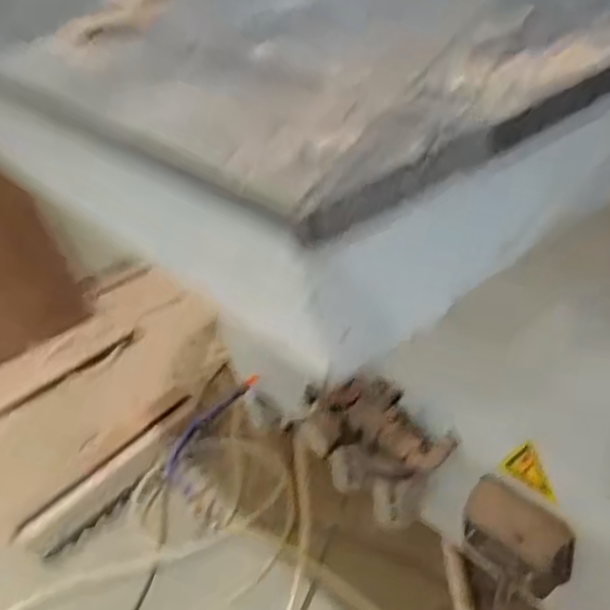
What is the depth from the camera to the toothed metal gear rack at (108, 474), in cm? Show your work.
Opposite edges: (19, 546), (196, 405)
True size parallel to the image plane ~ 35.3 cm
Apparent size = sqrt((196 - 19)**2 + (546 - 405)**2) = 226 px
Focal length ~ 720 px
Distance = focal length * true size / apparent size = 720 * 35.3 / 226 = 112.5 cm
